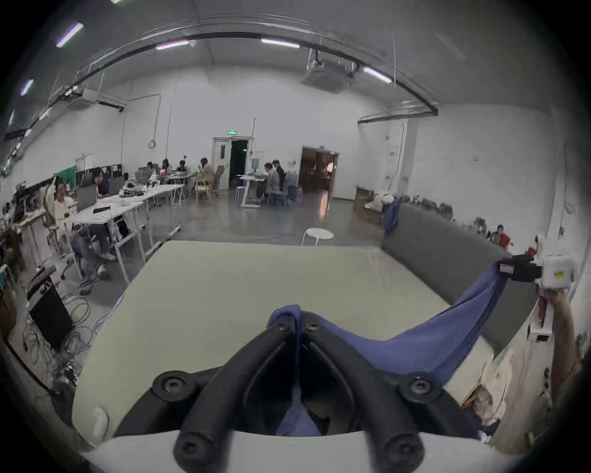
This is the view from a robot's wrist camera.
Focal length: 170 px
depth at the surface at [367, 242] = 328.5 cm.
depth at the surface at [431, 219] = 107.9 cm.
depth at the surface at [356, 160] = 714.5 cm.
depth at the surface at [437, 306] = 85.1 cm.
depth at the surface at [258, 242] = 259.7 cm.
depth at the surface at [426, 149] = 566.0 cm.
